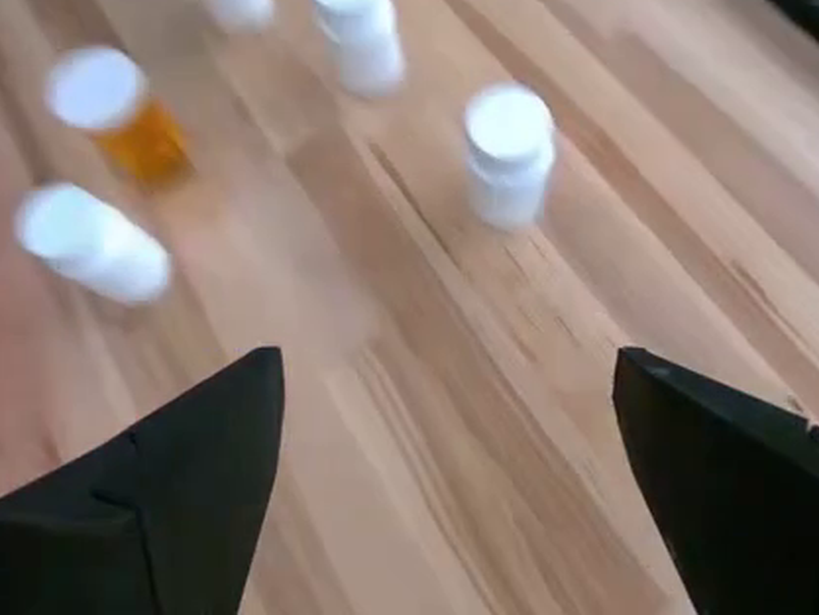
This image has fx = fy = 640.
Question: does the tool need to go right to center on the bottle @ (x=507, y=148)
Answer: Yes.

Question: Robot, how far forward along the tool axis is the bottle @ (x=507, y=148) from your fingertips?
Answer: About 17.1 centimeters along the axis.

